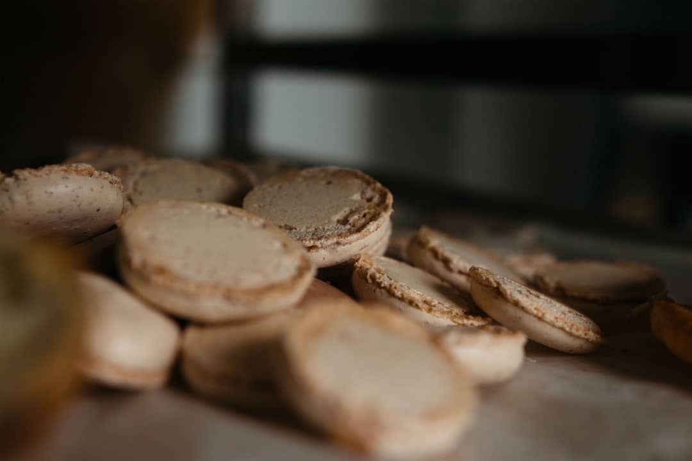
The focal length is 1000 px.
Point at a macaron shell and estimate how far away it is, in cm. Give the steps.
Pixel: (211, 261)
Edge pixels: (121, 243), (311, 280)
Apparent size = √((311 - 121)² + (280 - 243)²) = 194 px
Real size ≈ 4.4 cm
Depth = focal length · real size / apparent size = 1000 · 4.4 / 194 = 22.7 cm
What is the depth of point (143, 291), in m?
0.223
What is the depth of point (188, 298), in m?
0.218
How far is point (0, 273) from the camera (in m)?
0.189
